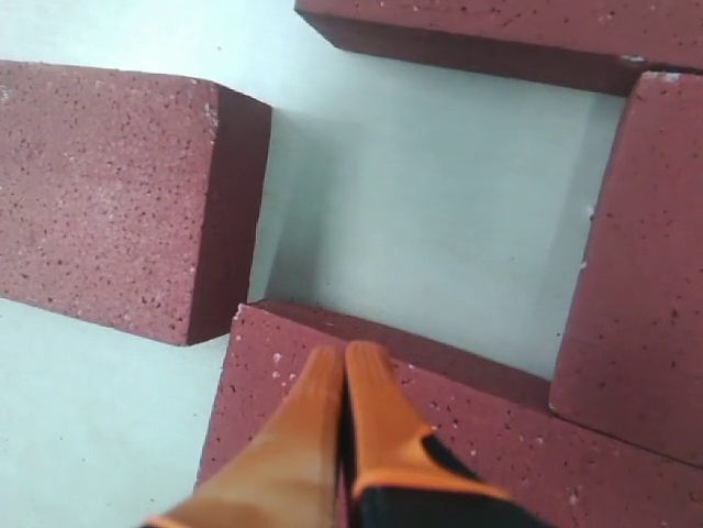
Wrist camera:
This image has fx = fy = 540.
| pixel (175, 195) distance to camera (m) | 0.24 |
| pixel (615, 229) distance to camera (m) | 0.18 |
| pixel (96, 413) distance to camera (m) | 0.32 |
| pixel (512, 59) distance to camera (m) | 0.21 |
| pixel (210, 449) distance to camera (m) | 0.23 |
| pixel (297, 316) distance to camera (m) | 0.23 |
